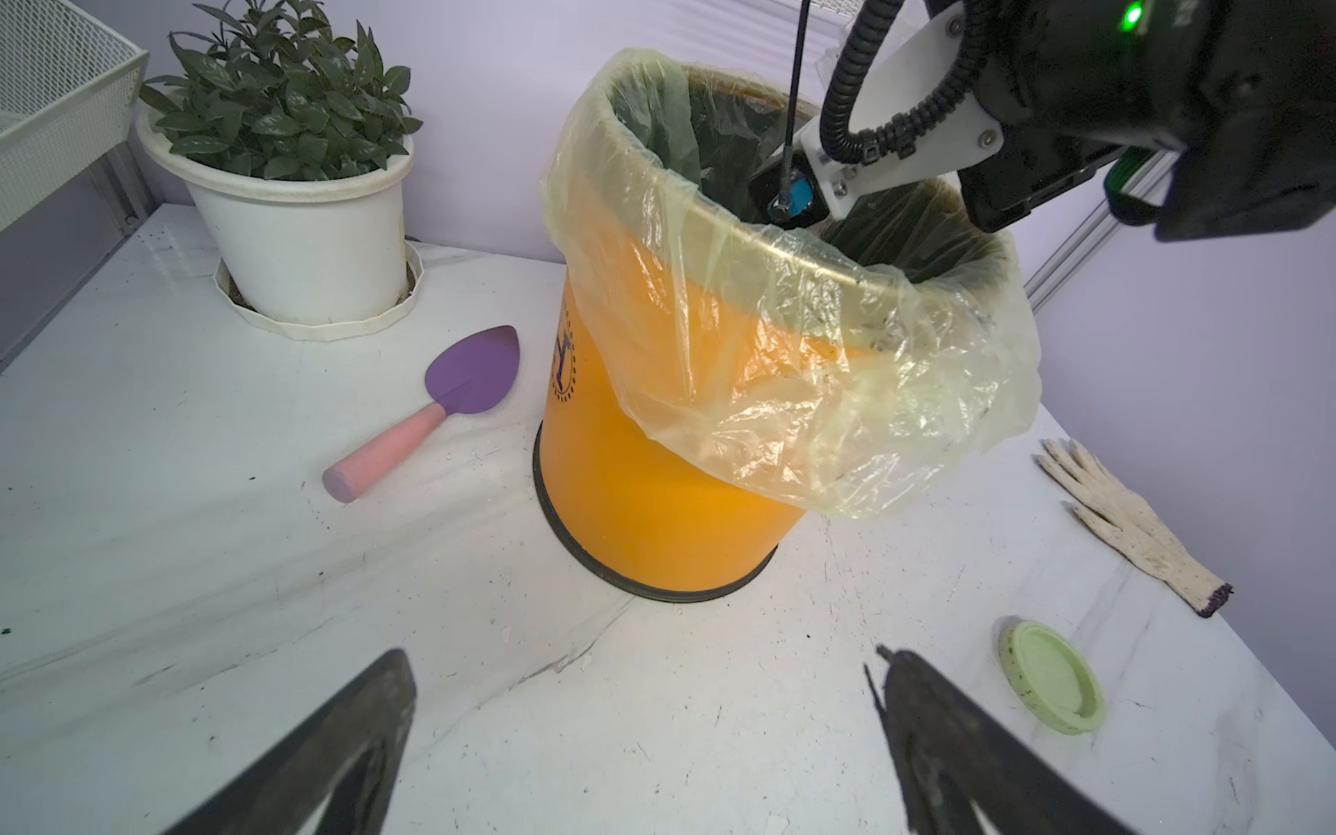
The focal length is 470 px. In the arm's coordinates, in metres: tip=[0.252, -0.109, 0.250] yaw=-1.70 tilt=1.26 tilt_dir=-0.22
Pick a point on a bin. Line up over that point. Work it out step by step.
Bin: at (650, 471)
Going straight down, the gripper lands at: (540, 823)
Offset right in the picture ≈ 0.024 m
Offset up in the picture ≈ 0.131 m
Picture right, in the arm's axes = (cos(yaw), sin(yaw)) = (cos(-1.70), sin(-1.70)) = (-0.129, -0.992)
Picture up, in the arm's axes = (-sin(yaw), cos(yaw)) = (0.992, -0.129)
Move = offset right × picture right + offset up × picture up = 0.024 × (-0.129, -0.992) + 0.131 × (0.992, -0.129) = (0.127, -0.041) m
Target = tip + move = (0.252, -0.109) + (0.127, -0.041) = (0.379, -0.150) m
Length of the move = √(0.127² + (-0.041)²) = 0.133 m
Already lined up (within 0.02 m)? 0.133 ≥ 0.02, so no
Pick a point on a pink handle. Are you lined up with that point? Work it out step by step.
Pink handle: at (389, 454)
Going straight down, the gripper lands at: (540, 823)
Offset right in the picture ≈ -0.143 m
Offset up in the picture ≈ 0.187 m
Picture right, in the arm's axes = (cos(yaw), sin(yaw)) = (cos(-1.70), sin(-1.70)) = (-0.129, -0.992)
Picture up, in the arm's axes = (-sin(yaw), cos(yaw)) = (0.992, -0.129)
Move = offset right × picture right + offset up × picture up = -0.143 × (-0.129, -0.992) + 0.187 × (0.992, -0.129) = (0.204, 0.118) m
Target = tip + move = (0.252, -0.109) + (0.204, 0.118) = (0.456, 0.009) m
Length of the move = √(0.204² + 0.118²) = 0.236 m
Lined up (within 0.02 m)? 0.236 ≥ 0.02, so no
